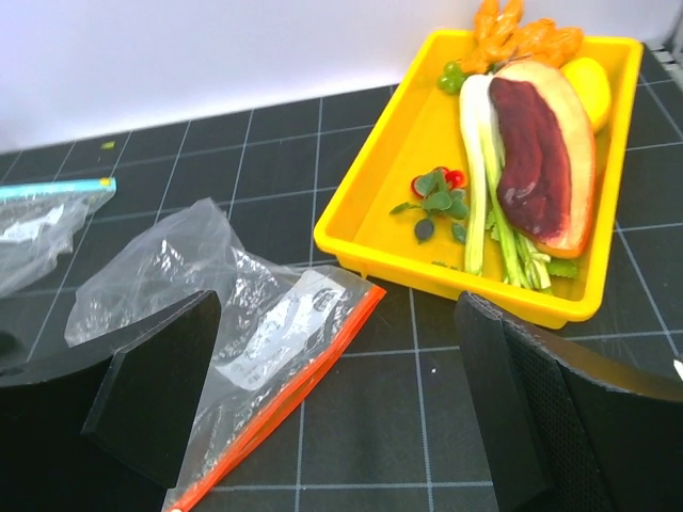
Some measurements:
In this image, how far are the gripper's fingertips from the yellow tray at column 413, row 139? In cm, please.

~42.3 cm

